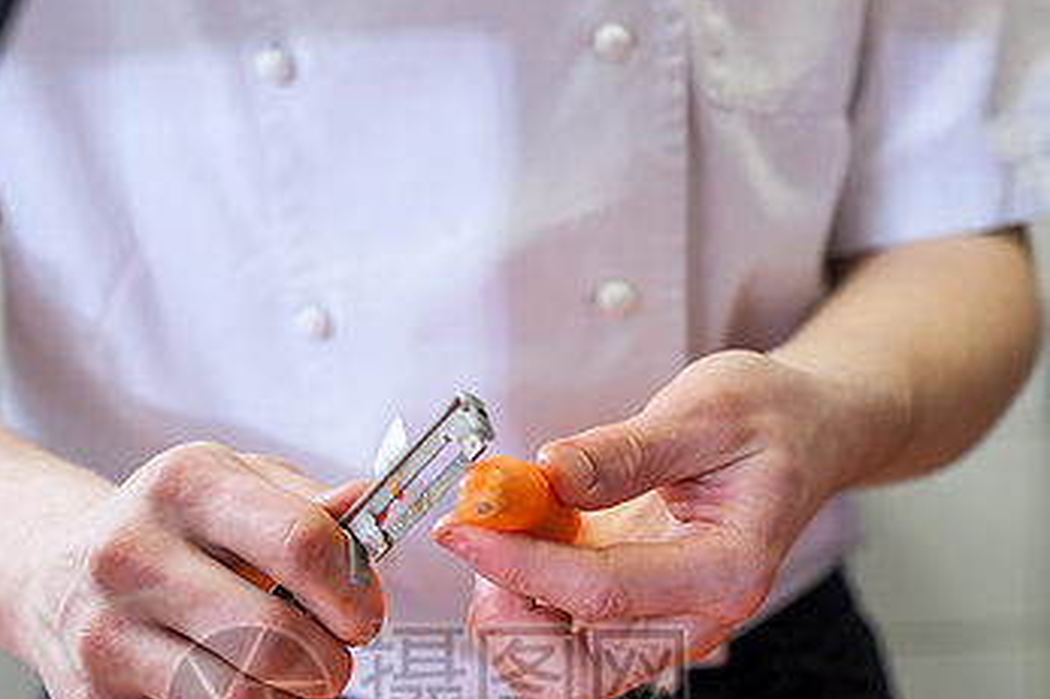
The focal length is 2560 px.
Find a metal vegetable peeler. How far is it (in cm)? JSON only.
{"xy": [400, 479], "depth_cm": 85.9}
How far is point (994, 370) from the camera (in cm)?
121.9
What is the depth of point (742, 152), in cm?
117.4
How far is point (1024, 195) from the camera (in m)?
1.24
